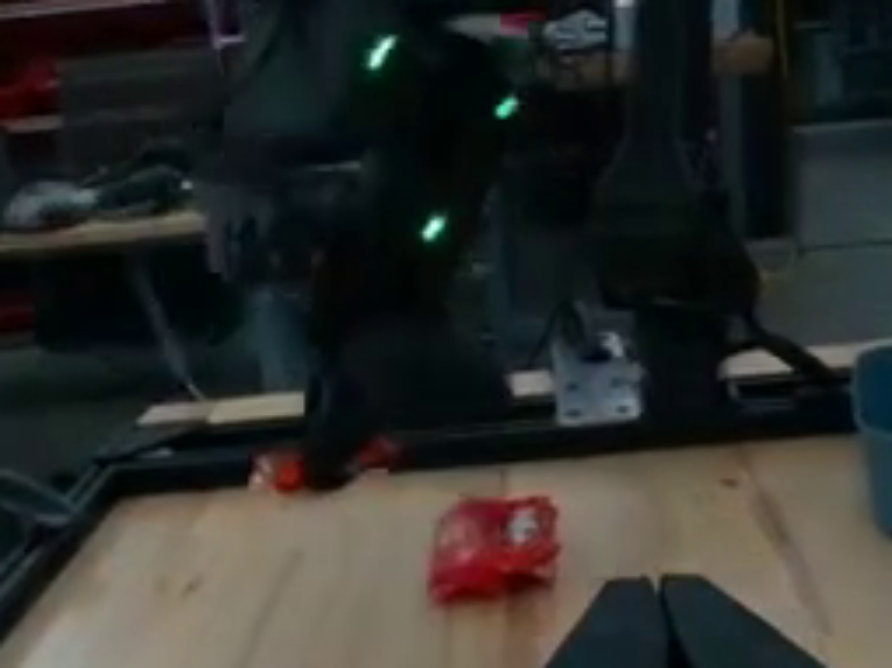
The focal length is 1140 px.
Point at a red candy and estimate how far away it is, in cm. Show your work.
Pixel: (494, 554)
Opposite edges: (435, 549), (557, 549)
Size in pixels = 557 - 435 = 122 px
Actual size ≈ 6.2 cm
Distance from the camera = focal length * actual size / size in pixels = 1140 * 6.2 / 122 = 57.9 cm
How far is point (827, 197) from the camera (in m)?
5.034
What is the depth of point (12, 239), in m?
2.344
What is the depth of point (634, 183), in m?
0.658
